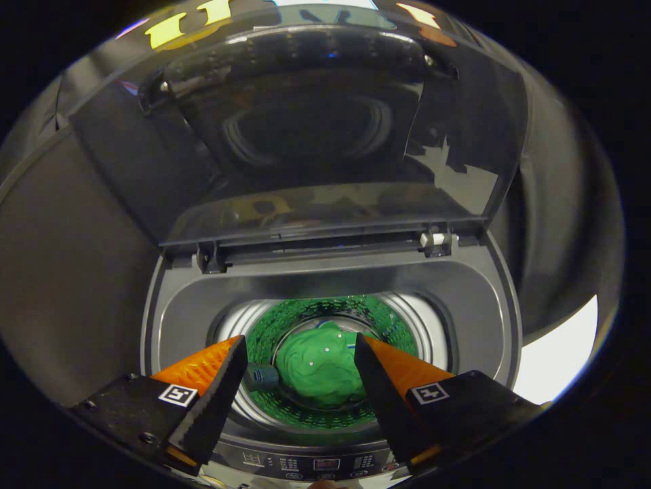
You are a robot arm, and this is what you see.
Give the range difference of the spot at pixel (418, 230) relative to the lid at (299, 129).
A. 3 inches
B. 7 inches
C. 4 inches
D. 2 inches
A
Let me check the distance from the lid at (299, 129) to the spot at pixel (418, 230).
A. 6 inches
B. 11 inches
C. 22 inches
A
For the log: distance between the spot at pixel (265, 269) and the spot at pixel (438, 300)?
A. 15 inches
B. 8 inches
B
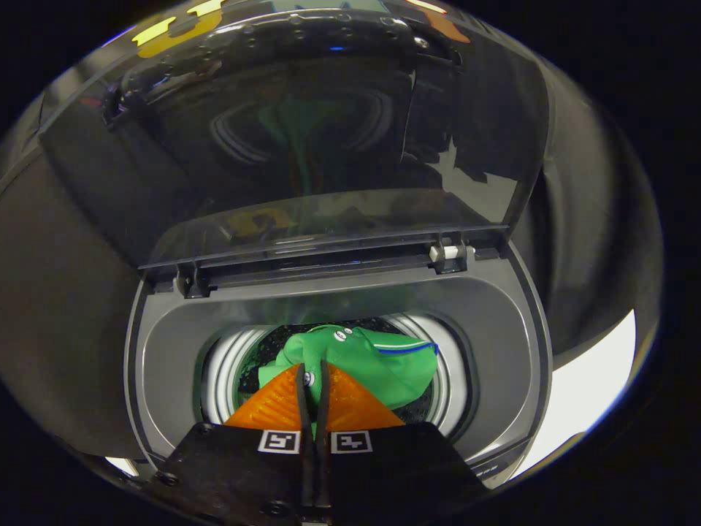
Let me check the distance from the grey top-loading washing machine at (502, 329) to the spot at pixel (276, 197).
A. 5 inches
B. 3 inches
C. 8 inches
C
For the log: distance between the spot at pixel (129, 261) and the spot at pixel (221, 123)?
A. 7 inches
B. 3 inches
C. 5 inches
A
